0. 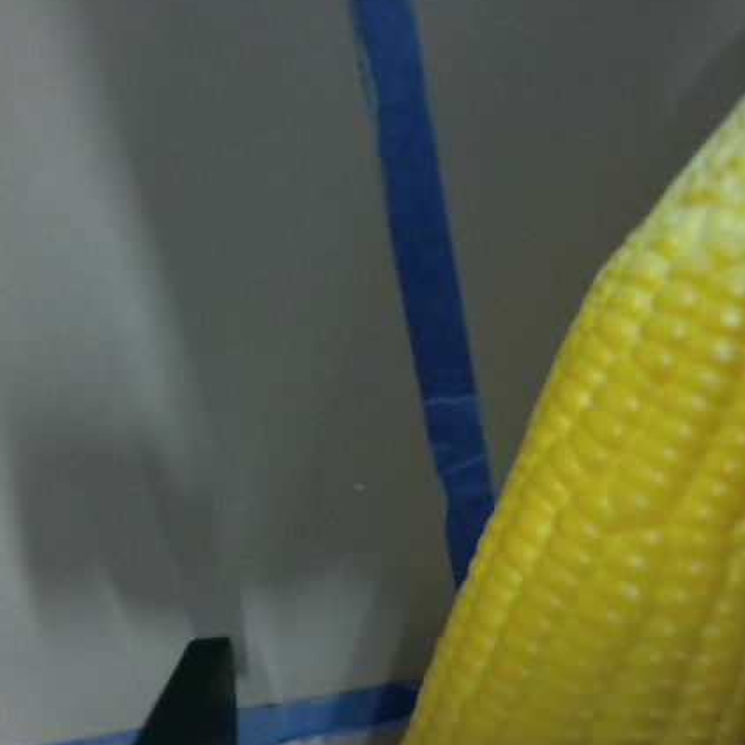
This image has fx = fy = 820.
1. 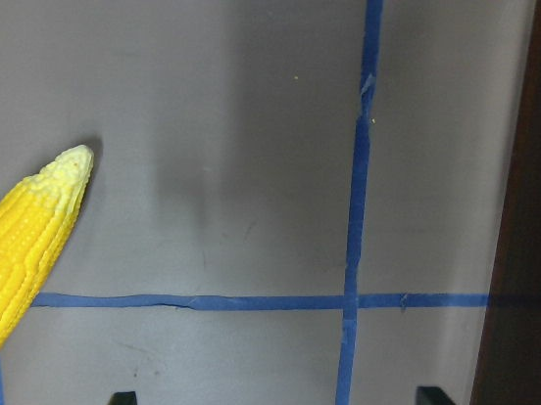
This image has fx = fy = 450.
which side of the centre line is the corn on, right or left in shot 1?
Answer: Left
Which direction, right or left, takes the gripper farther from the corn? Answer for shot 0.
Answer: Left
